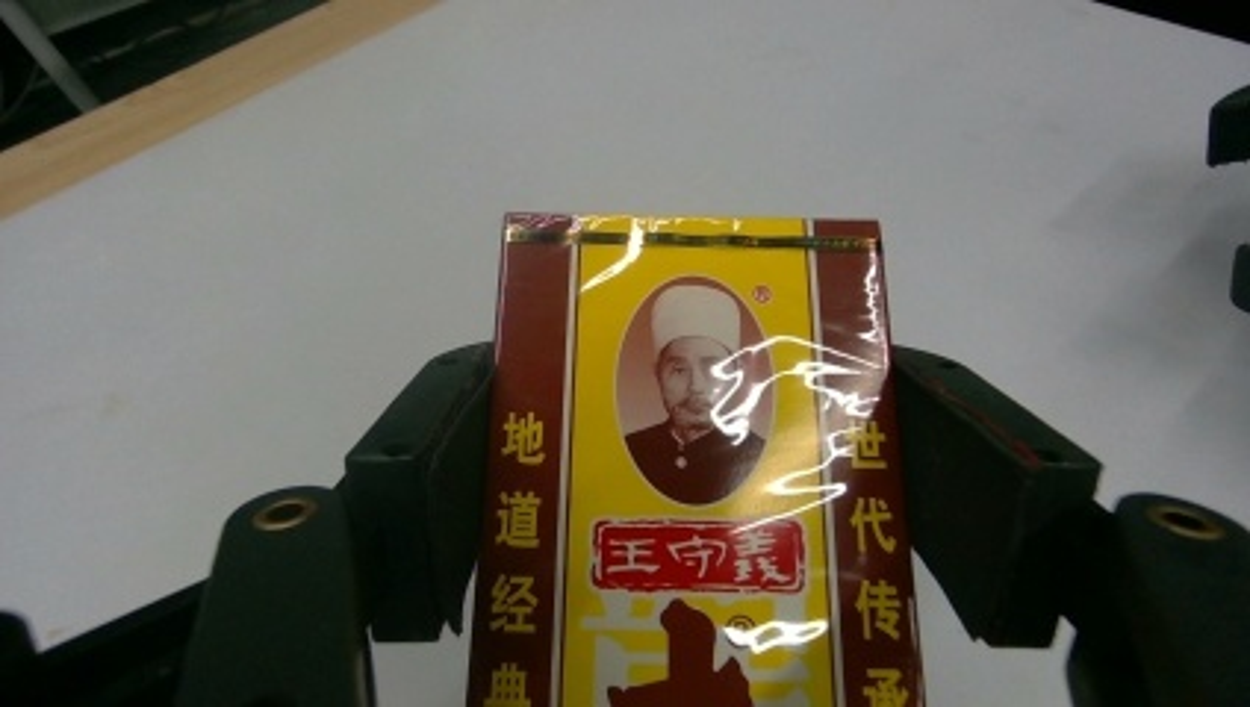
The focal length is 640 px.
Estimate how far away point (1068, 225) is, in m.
0.223
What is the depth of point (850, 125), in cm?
26.0
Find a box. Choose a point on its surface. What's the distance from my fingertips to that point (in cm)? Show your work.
Where the fingertips would meet: pixel (680, 396), depth ≈ 11.4 cm
Box: pixel (697, 564), depth ≈ 7.4 cm
Forward = object depth − fingertip depth = 7.4 − 11.4 = -4.0 cm
Right of the fingertips ≈ -0.1 cm
Down from the fingertips ≈ 1.7 cm
Total distance = √(forward² + right² + down²) = √((-4.0)² + (-0.1)² + 1.7²) = 4.3 cm
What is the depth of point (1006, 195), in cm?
23.3
